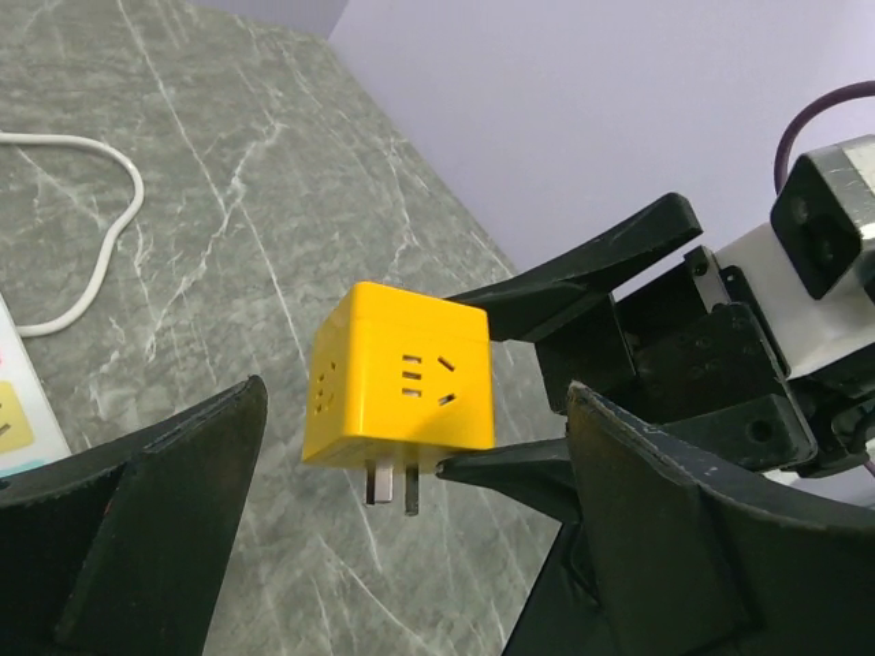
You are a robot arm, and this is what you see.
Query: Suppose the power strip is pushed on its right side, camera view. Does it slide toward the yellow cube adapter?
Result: no
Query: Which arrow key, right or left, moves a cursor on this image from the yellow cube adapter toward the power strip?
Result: left
